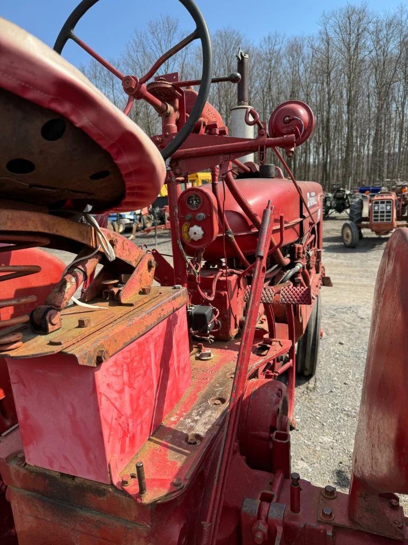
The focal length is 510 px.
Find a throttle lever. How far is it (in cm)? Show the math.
Position in the image: (214, 80)
Edges: (172, 84), (240, 76)
Apparent size = sqrt((240 - 172)**2 + (84 - 76)**2) = 68 px
Physical size ~ 20.1 cm
Depth = focal length * physical size / apparent size = 510 * 20.1 / 68 = 150.8 cm
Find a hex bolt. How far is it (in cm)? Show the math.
Position in the image: (141, 477)
Edges: (139, 461), (143, 493)
Apparent size = sqrt((143 - 139)**2 + (493 - 461)**2) = 32 px
Physical size ~ 5.8 cm
Depth = focal length * physical size / apparent size = 510 * 5.8 / 32 = 92.4 cm
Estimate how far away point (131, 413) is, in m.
1.015
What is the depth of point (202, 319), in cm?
149.0
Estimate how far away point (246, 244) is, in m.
1.935
